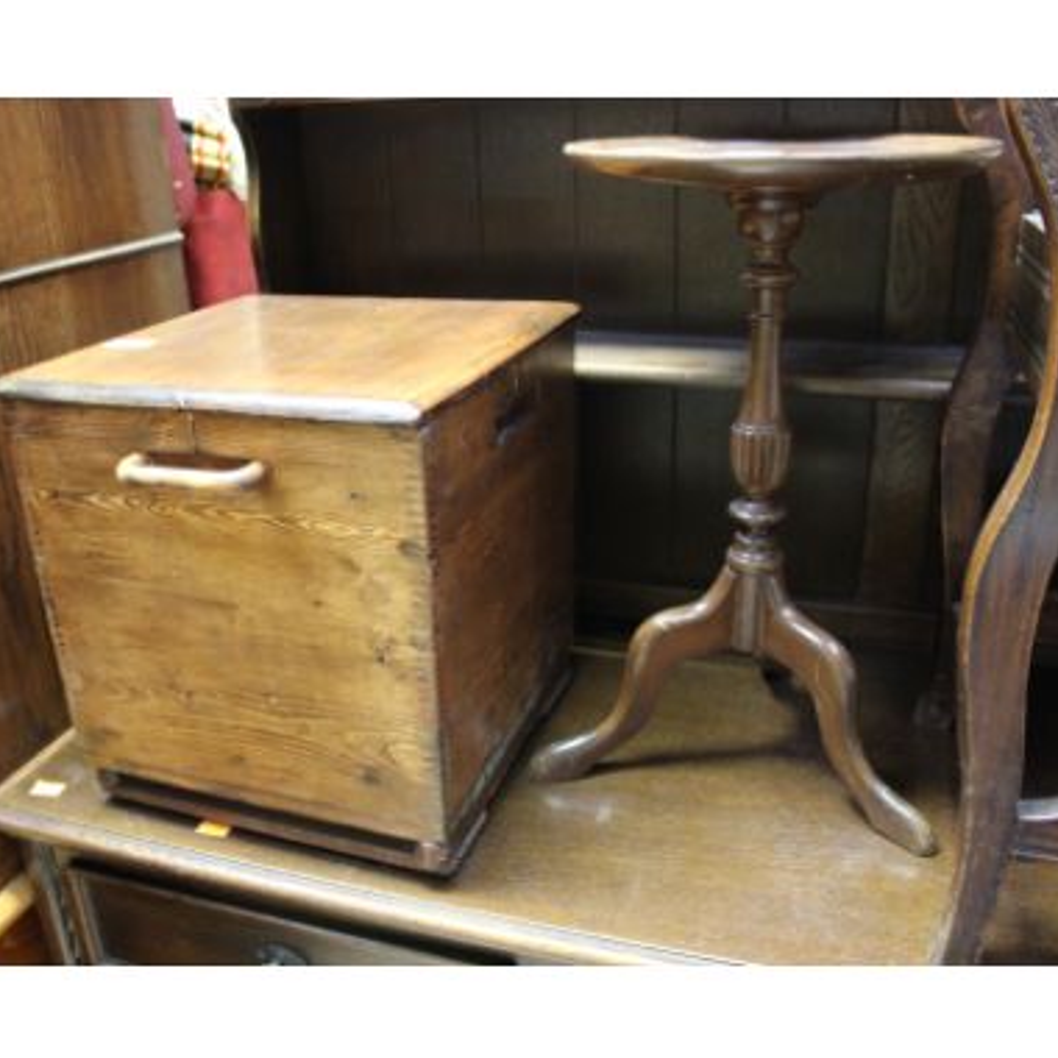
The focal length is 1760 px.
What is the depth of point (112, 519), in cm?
128.0
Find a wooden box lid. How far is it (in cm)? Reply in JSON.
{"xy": [299, 357], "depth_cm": 128.7}
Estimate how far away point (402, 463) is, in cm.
118.3
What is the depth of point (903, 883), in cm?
131.1
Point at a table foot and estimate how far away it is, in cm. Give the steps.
Location: (839, 716)
Edge pixels: (767, 583), (920, 856)
Size in pixels = √((920 - 767)² + (856 - 583)²) = 313 px
Actual size ≈ 24.2 cm
Depth = focal length · actual size / size in pixels = 1760 · 24.2 / 313 = 136.1 cm
